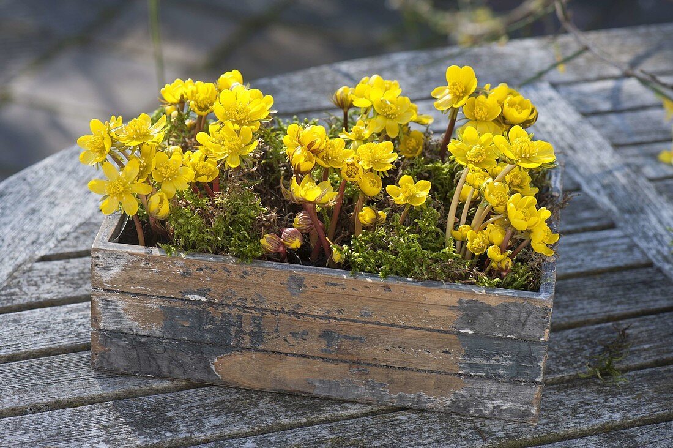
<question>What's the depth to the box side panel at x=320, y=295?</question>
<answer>Its depth is about 60.5 cm.</answer>
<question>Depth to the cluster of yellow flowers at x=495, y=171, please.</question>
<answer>Around 60.8 cm.</answer>
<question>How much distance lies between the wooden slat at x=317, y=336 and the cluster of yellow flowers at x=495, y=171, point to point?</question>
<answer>Looks like 13.4 cm.</answer>
